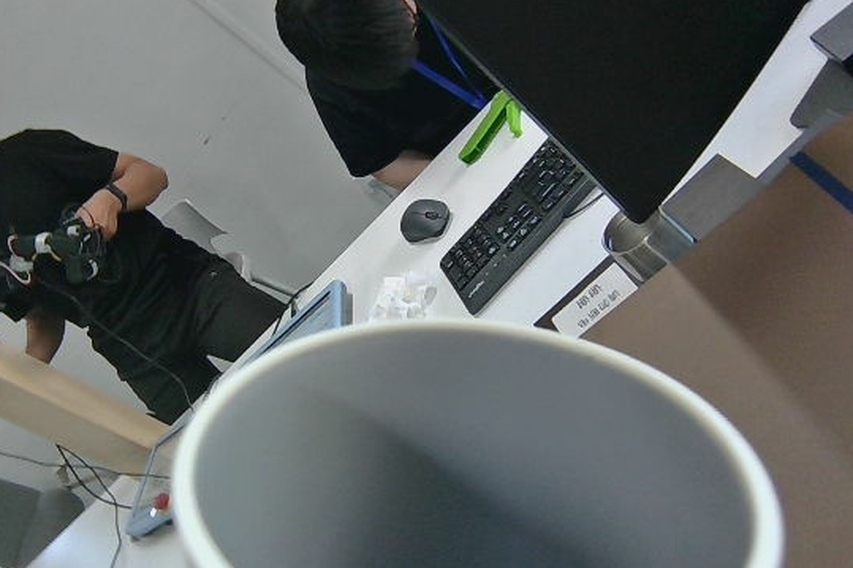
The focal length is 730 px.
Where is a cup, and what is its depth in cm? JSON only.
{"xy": [412, 496], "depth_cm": 14.9}
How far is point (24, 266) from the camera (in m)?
1.28
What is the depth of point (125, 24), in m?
2.22
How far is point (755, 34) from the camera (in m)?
0.56
